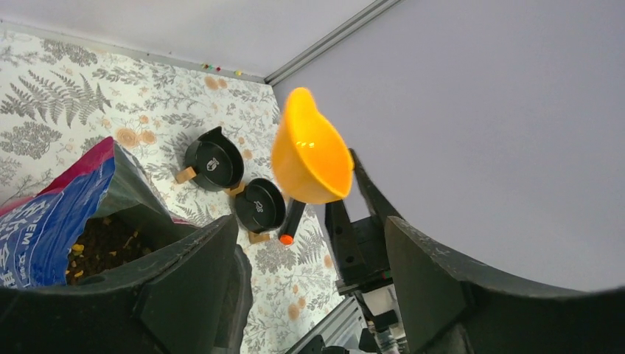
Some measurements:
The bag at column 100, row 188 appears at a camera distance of 22cm.
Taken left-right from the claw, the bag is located 15cm left.
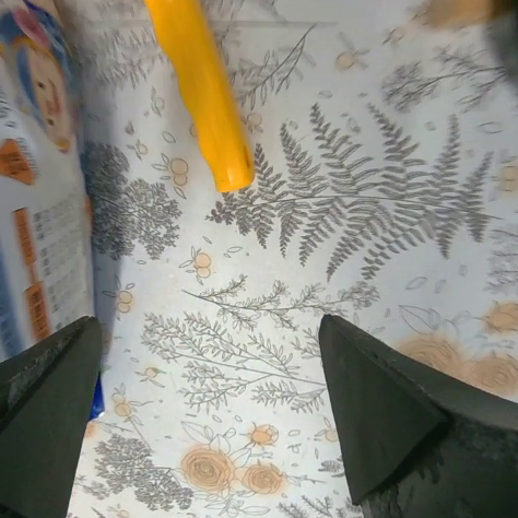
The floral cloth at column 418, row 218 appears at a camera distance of 27cm.
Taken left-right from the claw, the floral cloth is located 12cm right.
